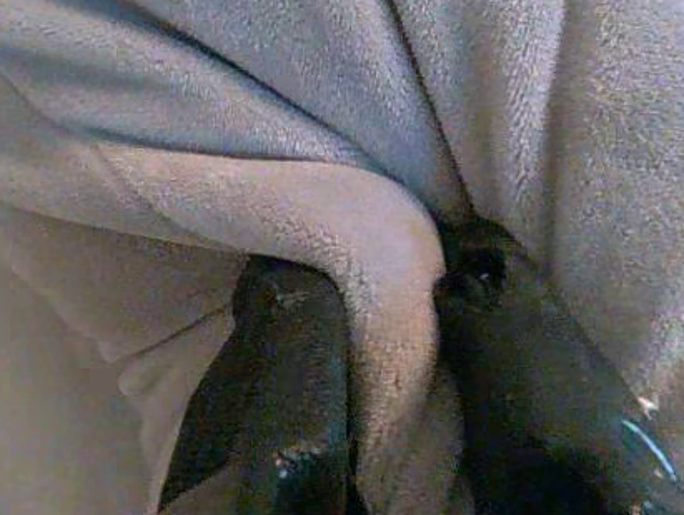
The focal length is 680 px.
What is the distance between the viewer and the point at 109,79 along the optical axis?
0.279ft

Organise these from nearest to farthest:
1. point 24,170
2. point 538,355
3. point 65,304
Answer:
point 538,355 < point 24,170 < point 65,304

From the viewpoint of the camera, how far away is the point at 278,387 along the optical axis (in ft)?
0.216

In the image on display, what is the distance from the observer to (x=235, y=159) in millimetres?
89

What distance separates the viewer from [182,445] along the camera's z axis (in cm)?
6.8

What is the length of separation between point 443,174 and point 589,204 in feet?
0.064

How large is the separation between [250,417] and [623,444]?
0.034 m

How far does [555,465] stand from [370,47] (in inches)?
2.04

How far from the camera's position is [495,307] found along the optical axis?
0.079 metres

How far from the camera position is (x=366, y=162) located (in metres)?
0.092

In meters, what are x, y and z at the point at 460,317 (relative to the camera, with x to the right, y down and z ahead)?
(0.014, 0.007, 0.079)

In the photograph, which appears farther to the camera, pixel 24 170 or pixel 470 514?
pixel 24 170

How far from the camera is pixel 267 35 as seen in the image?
8.4 cm

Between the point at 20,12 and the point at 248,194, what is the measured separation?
0.125 ft

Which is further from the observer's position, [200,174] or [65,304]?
[65,304]

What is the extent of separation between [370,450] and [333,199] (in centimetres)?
3.0

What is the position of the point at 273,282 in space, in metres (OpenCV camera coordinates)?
(-0.008, 0.003, 0.080)

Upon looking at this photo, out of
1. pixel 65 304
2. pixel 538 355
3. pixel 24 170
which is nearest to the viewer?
pixel 538 355

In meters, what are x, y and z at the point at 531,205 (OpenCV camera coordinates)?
(0.025, -0.007, 0.089)

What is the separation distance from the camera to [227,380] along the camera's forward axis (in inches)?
2.78

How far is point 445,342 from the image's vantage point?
3.21 inches

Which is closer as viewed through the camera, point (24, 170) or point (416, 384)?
point (416, 384)
